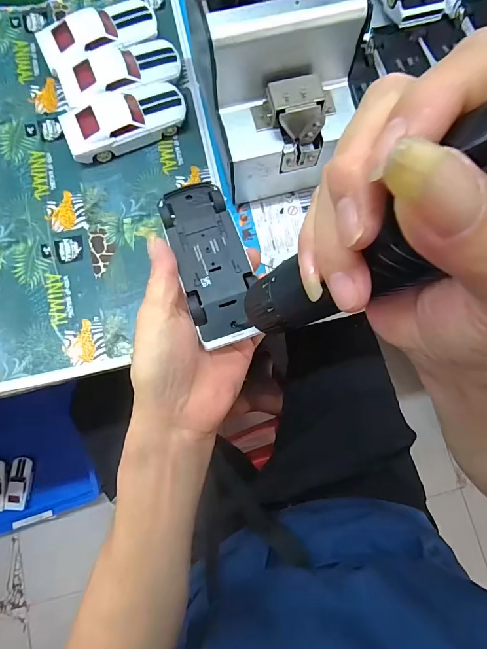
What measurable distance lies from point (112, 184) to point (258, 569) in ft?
1.46

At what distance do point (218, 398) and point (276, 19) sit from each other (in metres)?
0.28

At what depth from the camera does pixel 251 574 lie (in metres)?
0.40

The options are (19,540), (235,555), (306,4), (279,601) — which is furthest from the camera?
(19,540)

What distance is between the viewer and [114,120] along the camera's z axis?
385mm

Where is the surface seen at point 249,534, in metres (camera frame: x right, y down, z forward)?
(0.007, 0.251, 0.447)

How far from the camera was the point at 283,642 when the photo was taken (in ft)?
0.99

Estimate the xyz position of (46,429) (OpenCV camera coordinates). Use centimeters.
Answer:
(-56.1, 29.9, 106.9)

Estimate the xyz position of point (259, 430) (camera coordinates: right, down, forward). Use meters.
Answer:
(0.038, 0.250, 0.885)

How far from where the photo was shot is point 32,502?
103.1cm

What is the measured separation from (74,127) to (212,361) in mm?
304

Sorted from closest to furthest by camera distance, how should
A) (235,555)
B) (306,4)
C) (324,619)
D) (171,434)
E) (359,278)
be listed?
(359,278)
(171,434)
(306,4)
(324,619)
(235,555)

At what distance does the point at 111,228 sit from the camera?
1.321ft

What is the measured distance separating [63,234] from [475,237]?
40.7 centimetres

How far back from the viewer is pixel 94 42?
1.339ft

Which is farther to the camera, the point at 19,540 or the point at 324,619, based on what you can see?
the point at 19,540

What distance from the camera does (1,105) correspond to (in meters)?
0.43

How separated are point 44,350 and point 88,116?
246mm

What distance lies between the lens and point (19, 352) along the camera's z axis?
0.38 meters

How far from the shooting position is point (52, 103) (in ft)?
1.40

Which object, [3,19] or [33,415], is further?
[33,415]

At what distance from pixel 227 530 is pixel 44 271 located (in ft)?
1.21

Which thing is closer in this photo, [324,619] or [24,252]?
[324,619]
